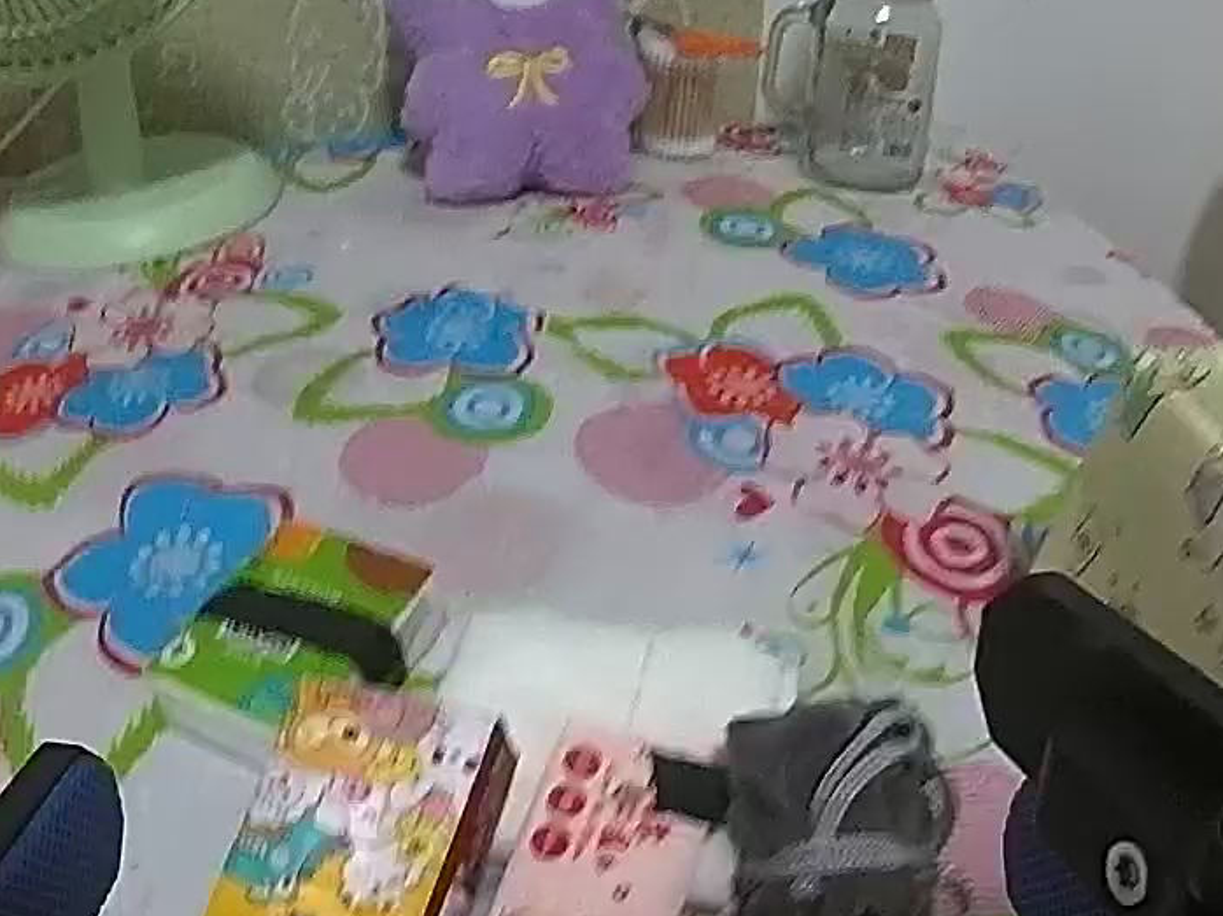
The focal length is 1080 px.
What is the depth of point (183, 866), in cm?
24.1
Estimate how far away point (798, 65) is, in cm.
61.6
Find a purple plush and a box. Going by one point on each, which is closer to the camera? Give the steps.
Purple plush: at (530, 81), depth ≈ 56.5 cm
Box: at (346, 888), depth ≈ 20.7 cm
Comparison: 20.7 < 56.5
Answer: box
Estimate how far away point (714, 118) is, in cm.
65.6
